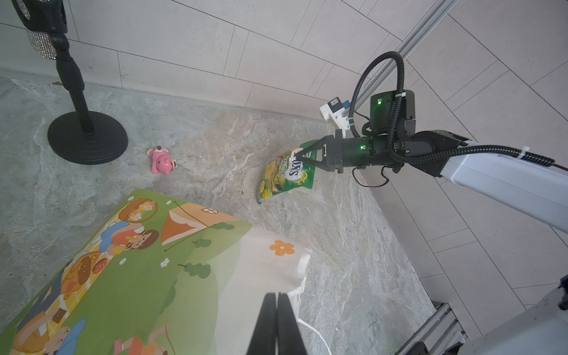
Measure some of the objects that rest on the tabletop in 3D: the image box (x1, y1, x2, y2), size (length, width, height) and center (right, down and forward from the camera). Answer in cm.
pink toy pig: [147, 146, 177, 175]; [6.5, 3.7, 2.9]; [-25.9, -3.3, 40.4] cm

